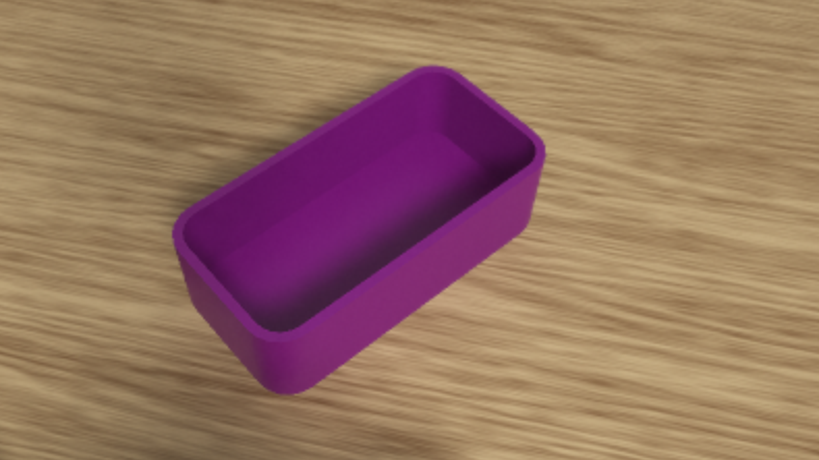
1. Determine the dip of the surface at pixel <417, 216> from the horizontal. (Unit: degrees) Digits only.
0
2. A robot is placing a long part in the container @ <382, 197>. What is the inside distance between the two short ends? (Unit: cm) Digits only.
9.1
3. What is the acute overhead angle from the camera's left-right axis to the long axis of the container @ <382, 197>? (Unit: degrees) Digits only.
42
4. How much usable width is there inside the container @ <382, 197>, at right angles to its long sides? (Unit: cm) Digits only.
4.4
